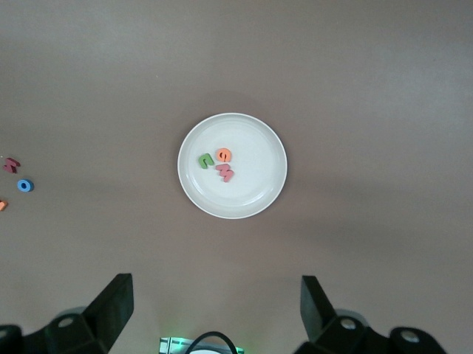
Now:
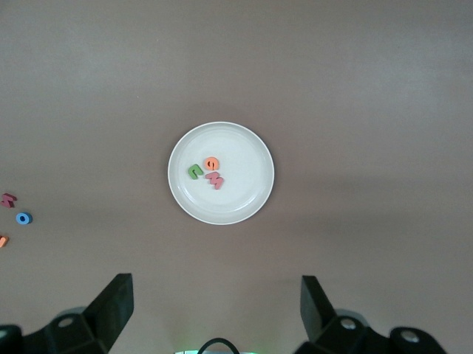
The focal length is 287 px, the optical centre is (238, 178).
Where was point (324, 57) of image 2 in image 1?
[356, 60]
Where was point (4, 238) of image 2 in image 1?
[2, 203]
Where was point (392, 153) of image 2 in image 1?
[409, 168]
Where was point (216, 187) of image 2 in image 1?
[225, 180]
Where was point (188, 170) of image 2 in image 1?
[198, 159]
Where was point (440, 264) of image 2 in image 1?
[438, 285]
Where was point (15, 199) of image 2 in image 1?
[19, 165]
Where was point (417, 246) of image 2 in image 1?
[419, 265]
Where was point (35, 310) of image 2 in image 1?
[27, 279]
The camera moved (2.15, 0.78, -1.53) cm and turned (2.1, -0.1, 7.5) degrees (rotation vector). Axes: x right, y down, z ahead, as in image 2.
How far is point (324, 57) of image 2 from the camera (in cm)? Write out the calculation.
In image 1: (356, 60)
Lens distortion: small
Without the rotation = (356, 60) rotated by (-2.1, 0.1, -7.5) degrees = (339, 58)
Disparity in x = 339 - 324 = 15 px
Pixels from centre = 339 - 238 = 101 px
Depth = (focal length * move right - pixels from centre * move ahead) / disparity = (287 * 2.15 - 101 * (-1.53)) / 15 = (617.05 - (-154.53)) / 15 = 771.58 / 15 = 51.4 cm
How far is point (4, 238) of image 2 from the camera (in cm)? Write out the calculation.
In image 1: (2, 203)
Lens distortion: small
Without the rotation = (2, 203) rotated by (-2.1, 0.1, -7.5) degrees = (7, 244)
Disparity in y = 244 - 238 = 6 px, too small to triangulate
Depth ~ 57.5 cm
